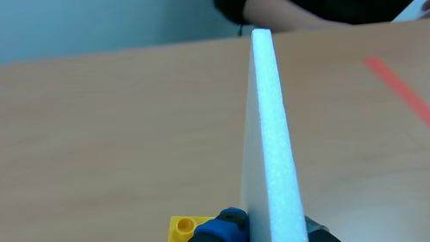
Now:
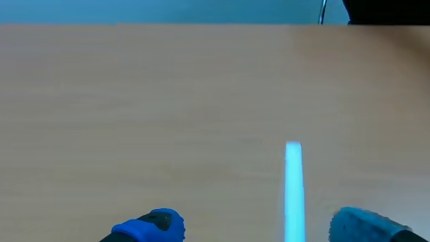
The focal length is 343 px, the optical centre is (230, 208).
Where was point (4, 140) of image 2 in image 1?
out of view
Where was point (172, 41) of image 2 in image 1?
[80, 65]
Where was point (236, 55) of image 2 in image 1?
[142, 71]
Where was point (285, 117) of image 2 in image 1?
[187, 126]
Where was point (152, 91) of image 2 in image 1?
[60, 117]
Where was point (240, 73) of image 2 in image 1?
[146, 89]
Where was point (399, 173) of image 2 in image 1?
hidden
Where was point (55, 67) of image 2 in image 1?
out of view
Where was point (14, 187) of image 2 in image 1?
out of view
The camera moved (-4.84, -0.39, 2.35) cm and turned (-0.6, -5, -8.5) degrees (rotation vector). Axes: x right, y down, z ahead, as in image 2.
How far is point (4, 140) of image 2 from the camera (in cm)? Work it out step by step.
Same point in image 1: out of view, so can't triangulate
Estimated depth ≈ 27.1 cm
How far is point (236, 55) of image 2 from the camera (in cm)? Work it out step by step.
Same point in image 1: (142, 71)
Lens distortion: small
Without the rotation = (142, 71) rotated by (0.6, 5, 8.5) degrees = (194, 60)
Disparity in x = 194 − 236 = -42 px
Pixels from centre = 194 − 230 = -36 px
Depth = (focal length × move right − pixels from centre × move ahead) ÷ disparity = (343 × (-4.84) − (-36) × 2.35) ÷ (-42) = (-1660.12 − (-84.6)) ÷ (-42) = -1575.52 ÷ (-42) = 37.5 cm
